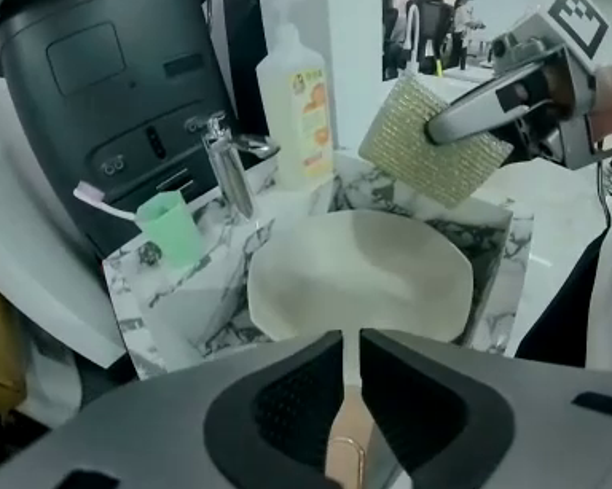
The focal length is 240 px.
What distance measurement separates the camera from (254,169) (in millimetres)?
441

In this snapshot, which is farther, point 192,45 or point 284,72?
point 192,45

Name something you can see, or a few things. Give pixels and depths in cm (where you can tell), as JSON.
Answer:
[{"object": "dark bin", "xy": [115, 86]}, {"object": "pan bowl", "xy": [360, 277], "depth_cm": 42.6}, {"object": "scrubber", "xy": [434, 140], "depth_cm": 17.0}]

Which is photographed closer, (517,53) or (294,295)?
(517,53)

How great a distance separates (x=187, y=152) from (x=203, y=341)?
50.1 centimetres

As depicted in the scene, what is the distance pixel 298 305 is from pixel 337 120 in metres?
0.434

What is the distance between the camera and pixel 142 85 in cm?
46.6

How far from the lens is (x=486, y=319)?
179mm

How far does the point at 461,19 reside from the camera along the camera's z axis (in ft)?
7.531

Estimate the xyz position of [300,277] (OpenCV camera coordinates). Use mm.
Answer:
(-10, 59, 428)

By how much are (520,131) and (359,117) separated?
1.644 ft

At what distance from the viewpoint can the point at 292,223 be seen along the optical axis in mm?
435

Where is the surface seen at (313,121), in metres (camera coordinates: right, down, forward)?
(0.007, -0.200, 0.366)

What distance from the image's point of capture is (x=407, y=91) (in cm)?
15.5

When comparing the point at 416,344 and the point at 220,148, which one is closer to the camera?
the point at 416,344

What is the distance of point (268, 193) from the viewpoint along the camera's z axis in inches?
17.72

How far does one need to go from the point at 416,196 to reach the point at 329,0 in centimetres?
43.9

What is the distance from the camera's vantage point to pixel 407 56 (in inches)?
69.18
